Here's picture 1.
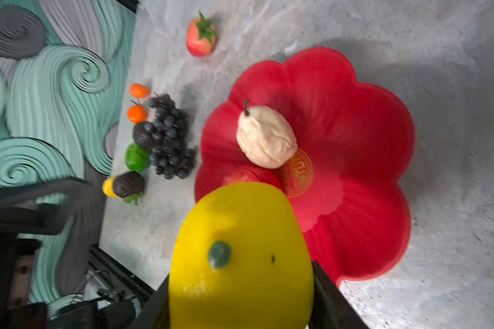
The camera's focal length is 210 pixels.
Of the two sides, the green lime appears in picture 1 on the left.
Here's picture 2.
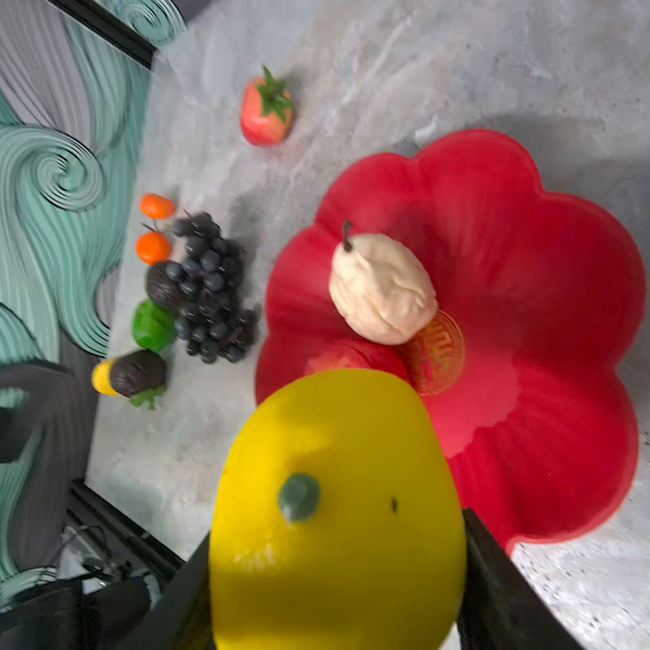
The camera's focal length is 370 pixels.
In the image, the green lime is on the left.
